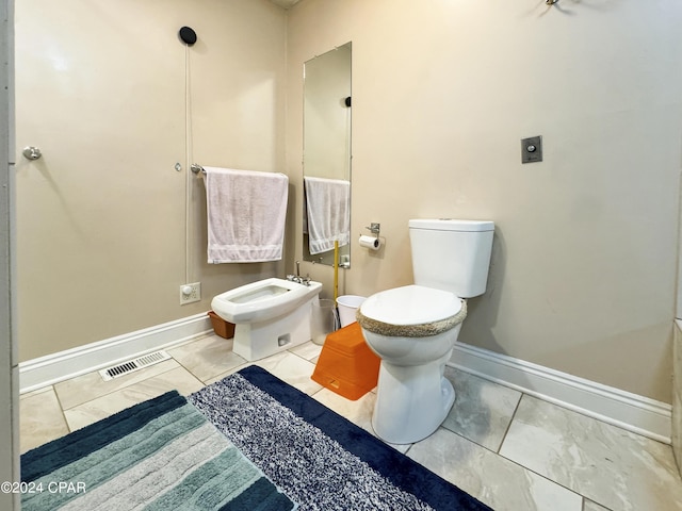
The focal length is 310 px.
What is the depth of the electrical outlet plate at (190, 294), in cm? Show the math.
Opposite edges: (190, 283), (190, 303)
Real size ≈ 12.6 cm
Size in the image = 303 − 283 = 20 px
Depth = focal length × real size ÷ size in the image = 310 × 12.6 ÷ 20 = 195.3 cm
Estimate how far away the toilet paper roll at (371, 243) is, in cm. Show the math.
Opposite edges: (358, 239), (380, 245)
Real size ≈ 13.5 cm
Size in the image = √((380 − 358)² + (245 − 239)²) = 23 px
Depth = focal length × real size ÷ size in the image = 310 × 13.5 ÷ 23 = 182.0 cm
